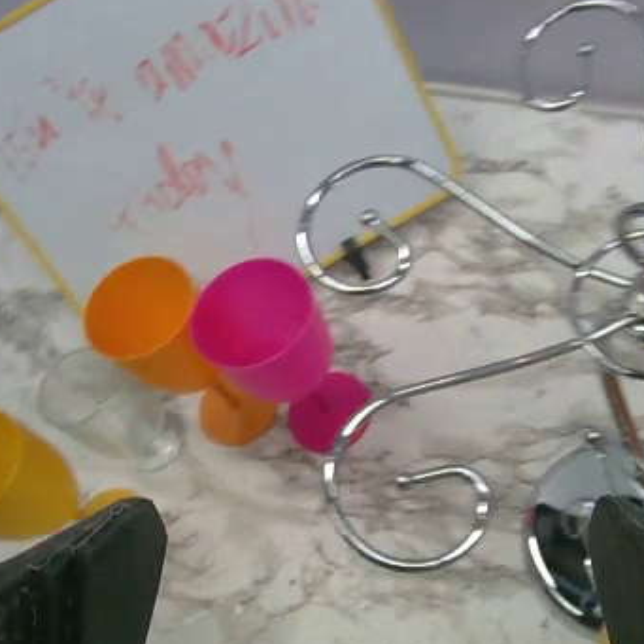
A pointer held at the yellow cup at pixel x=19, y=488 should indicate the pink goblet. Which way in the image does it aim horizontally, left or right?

right

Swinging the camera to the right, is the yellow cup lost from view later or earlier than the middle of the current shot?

earlier

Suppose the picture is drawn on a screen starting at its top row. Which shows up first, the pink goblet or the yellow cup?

the pink goblet

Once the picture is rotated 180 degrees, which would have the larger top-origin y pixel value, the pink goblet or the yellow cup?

the pink goblet

